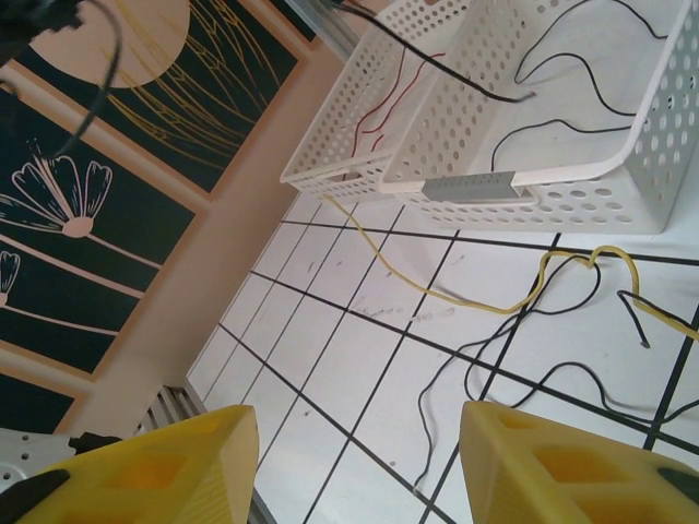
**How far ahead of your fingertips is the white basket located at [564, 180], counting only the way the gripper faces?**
16.5cm

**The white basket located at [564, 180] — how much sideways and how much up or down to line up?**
11.6cm right, then 0.9cm up

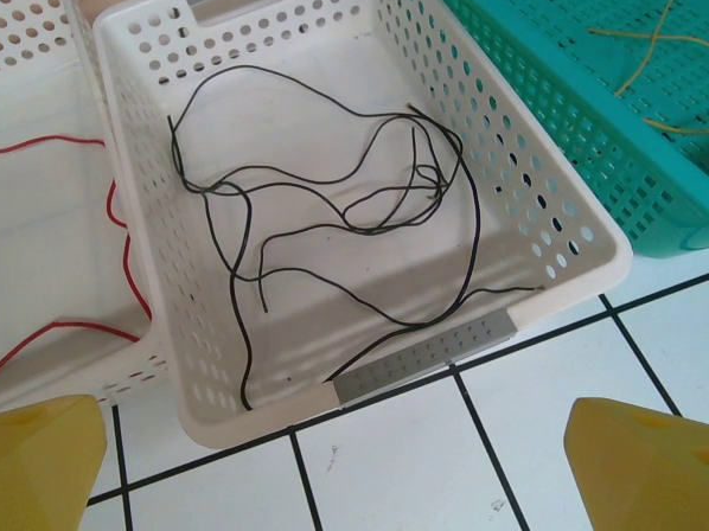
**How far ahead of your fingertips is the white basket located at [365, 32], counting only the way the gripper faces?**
35.4cm

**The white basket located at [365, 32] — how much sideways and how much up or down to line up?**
2.8cm right, then 6.1cm up

